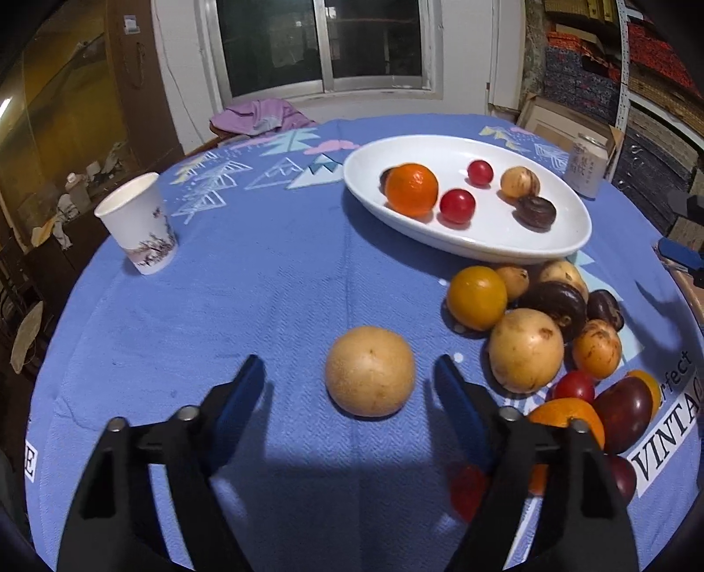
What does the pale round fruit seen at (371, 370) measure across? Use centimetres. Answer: 4.0 cm
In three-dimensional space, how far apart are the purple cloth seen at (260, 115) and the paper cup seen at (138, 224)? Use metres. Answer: 0.938 m
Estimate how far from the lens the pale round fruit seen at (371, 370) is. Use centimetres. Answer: 10.7 cm
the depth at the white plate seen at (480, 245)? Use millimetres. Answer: 149 mm
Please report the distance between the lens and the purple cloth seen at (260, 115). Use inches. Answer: 33.9 in
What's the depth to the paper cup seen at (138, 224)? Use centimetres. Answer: 18.1 cm
